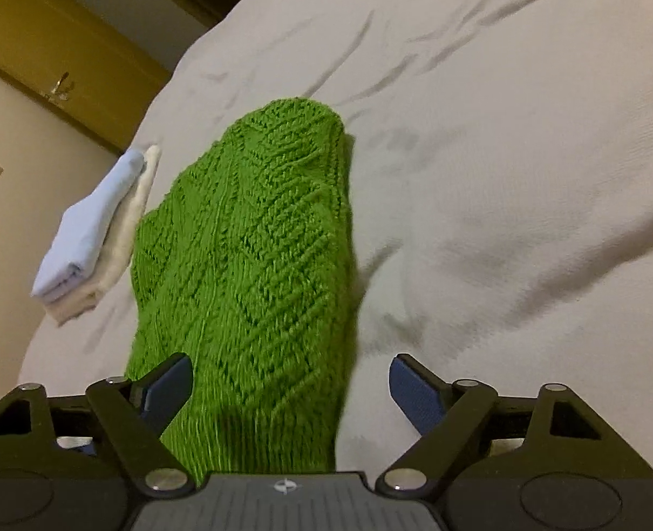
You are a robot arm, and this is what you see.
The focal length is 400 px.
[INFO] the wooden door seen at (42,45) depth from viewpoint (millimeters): 1379
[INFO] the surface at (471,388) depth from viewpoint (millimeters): 92
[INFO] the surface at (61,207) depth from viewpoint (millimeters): 1474
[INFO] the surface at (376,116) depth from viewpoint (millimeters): 291
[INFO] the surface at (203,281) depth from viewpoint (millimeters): 226
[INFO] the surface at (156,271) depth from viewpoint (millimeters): 312
